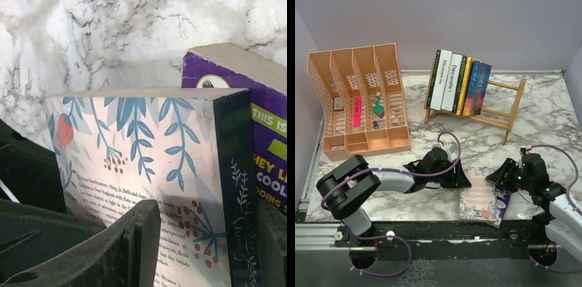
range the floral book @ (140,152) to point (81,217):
2.8 in
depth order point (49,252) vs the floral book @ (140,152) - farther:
point (49,252)
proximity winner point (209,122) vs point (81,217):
point (209,122)
